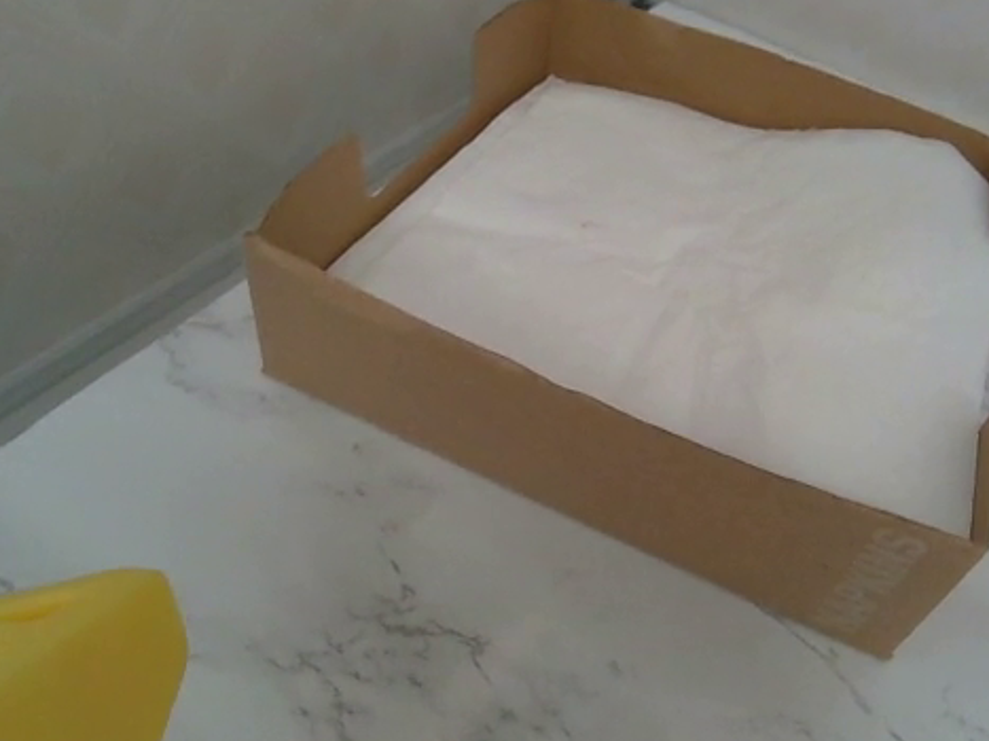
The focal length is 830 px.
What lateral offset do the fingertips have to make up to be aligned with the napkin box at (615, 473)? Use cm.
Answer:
right by 0.4 centimeters
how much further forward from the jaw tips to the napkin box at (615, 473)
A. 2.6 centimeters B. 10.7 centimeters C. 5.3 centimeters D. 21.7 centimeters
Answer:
B. 10.7 centimeters
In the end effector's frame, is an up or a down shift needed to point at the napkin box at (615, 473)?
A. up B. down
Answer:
B. down
